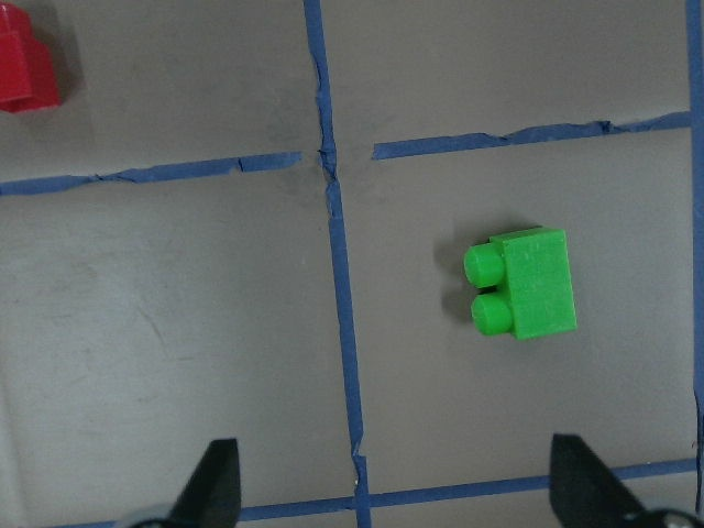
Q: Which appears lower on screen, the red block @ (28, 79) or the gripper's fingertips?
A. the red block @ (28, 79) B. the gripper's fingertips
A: B
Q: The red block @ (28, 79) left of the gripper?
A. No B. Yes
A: B
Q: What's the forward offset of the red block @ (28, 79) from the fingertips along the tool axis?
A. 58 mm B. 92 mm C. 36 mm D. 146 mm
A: D
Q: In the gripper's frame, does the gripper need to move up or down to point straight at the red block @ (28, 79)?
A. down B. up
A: B
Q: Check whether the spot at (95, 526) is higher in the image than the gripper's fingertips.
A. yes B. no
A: B
